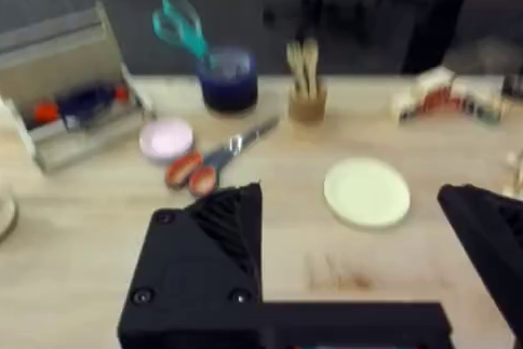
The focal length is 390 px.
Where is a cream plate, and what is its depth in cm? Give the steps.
Pixel: (367, 193)
Endpoints: (323, 192), (410, 192)
Size in the image = 410 − 323 = 87 px
Actual size ≈ 11.9 cm
Depth = focal length × actual size / size in the image = 390 × 11.9 / 87 = 53.3 cm
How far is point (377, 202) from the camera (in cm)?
53.1
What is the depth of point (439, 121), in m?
0.64
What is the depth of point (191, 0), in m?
2.78
